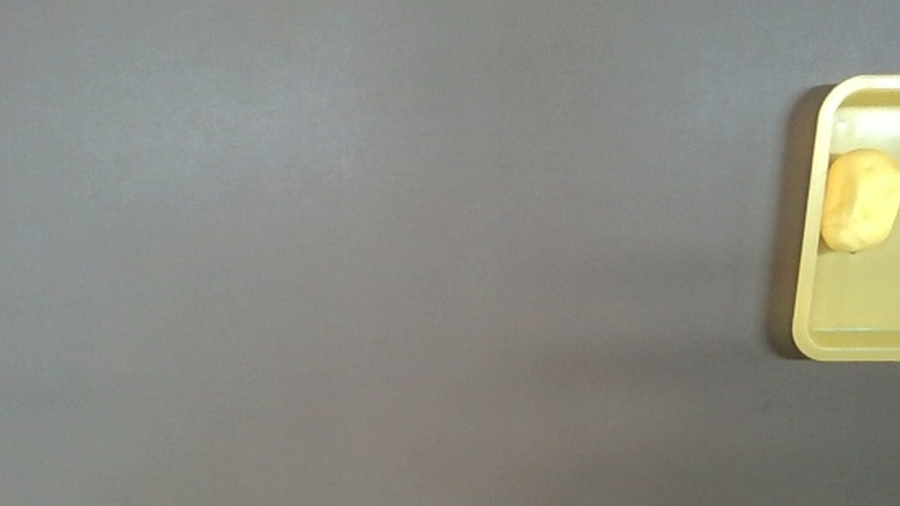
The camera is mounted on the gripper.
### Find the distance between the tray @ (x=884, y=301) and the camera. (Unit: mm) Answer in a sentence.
In this image, the depth of the tray @ (x=884, y=301) is roughly 622 millimetres.

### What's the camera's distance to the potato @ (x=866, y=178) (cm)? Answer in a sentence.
The potato @ (x=866, y=178) lies at roughly 55.9 centimetres from the camera.

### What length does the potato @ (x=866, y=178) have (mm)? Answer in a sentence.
The overall length of the potato @ (x=866, y=178) works out to 92 millimetres.

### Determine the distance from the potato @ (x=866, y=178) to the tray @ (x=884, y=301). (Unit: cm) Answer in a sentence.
The distance of the potato @ (x=866, y=178) from the tray @ (x=884, y=301) is about 13.8 centimetres.

